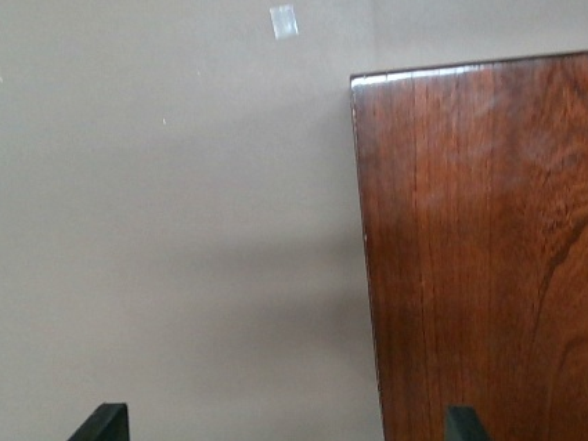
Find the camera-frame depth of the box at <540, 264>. ~37.1 centimetres
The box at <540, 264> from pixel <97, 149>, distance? ~46.3 centimetres
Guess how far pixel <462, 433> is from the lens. ~12.9 centimetres
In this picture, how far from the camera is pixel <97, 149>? ~59.7 centimetres
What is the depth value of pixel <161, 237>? ~61.1 centimetres
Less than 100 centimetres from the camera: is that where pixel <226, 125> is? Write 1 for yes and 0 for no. 1
